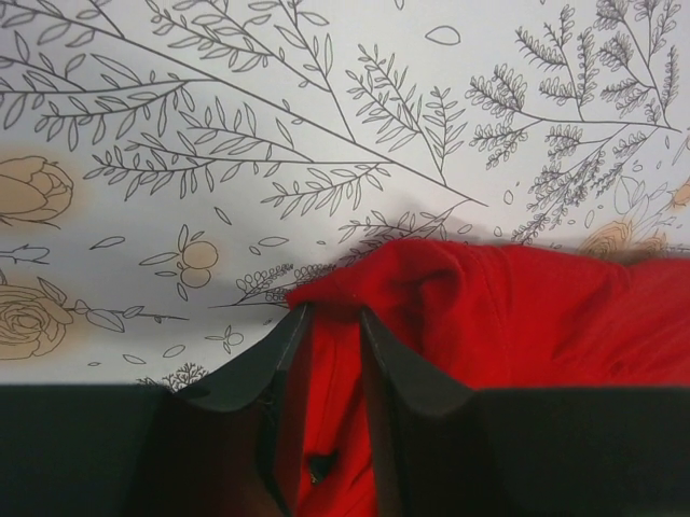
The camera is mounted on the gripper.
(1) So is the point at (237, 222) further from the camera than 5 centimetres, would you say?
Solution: yes
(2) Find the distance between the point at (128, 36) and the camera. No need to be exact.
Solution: ~9 centimetres
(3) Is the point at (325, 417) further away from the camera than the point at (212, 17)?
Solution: yes
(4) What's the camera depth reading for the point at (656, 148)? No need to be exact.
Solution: ~18 centimetres
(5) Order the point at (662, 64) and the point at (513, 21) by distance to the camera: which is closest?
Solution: the point at (513, 21)
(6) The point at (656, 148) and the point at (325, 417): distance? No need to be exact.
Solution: ~18 centimetres
